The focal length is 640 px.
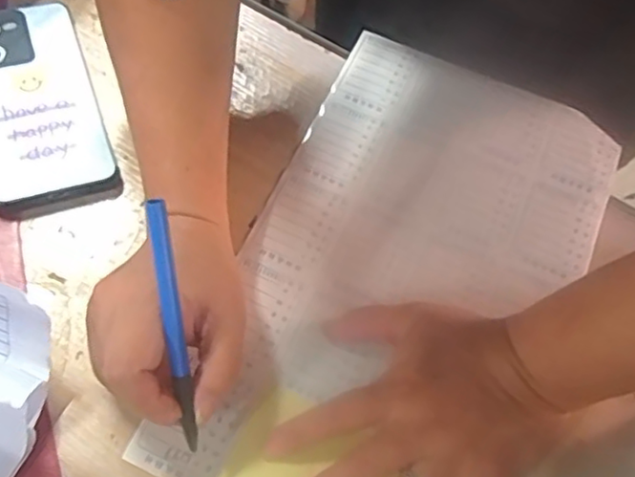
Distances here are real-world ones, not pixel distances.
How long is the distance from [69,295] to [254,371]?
0.118m

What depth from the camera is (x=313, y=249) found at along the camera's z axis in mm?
402

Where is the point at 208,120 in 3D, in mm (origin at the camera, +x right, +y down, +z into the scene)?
(-61, -64, 358)

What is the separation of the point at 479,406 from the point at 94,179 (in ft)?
0.863

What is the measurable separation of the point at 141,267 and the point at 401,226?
185 mm

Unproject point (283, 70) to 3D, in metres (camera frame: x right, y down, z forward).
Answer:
(-0.026, -0.120, 0.476)

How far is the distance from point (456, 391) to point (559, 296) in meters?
0.069

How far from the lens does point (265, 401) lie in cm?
34.4

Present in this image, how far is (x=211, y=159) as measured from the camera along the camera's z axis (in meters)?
0.356

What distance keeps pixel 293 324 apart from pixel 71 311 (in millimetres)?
129

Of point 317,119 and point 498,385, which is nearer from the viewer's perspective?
point 498,385

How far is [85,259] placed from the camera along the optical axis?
380 mm

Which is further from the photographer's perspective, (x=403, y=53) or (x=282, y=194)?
(x=403, y=53)

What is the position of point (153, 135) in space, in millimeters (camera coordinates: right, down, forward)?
(-90, -56, 349)

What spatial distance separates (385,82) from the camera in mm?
478

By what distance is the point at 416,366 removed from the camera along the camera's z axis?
1.101ft

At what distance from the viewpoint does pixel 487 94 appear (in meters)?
0.485

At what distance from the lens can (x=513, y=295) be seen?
402 millimetres

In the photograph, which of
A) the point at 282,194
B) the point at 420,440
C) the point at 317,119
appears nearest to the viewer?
the point at 420,440

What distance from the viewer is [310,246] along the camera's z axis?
403 millimetres

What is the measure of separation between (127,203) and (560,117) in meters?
0.308

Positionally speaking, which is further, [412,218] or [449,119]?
[449,119]

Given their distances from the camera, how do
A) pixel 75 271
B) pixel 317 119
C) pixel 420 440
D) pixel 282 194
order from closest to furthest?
1. pixel 420 440
2. pixel 75 271
3. pixel 282 194
4. pixel 317 119
